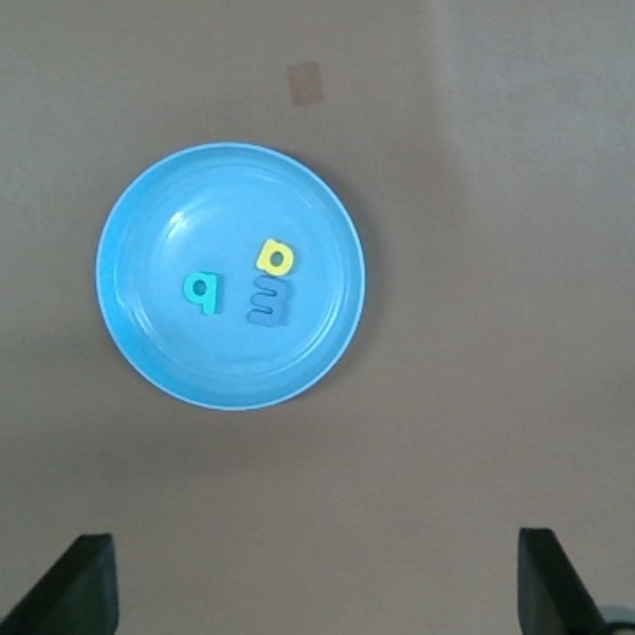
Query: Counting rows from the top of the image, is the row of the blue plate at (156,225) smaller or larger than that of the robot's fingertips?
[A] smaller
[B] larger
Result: A
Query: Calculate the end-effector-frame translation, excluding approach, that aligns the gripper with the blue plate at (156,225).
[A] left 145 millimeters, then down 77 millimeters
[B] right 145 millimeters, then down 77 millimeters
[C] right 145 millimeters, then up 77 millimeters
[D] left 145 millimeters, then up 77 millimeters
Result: D
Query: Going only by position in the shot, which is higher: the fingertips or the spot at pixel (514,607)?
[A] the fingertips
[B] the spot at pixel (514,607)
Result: A
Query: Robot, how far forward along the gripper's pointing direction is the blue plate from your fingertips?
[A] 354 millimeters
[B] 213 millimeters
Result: A
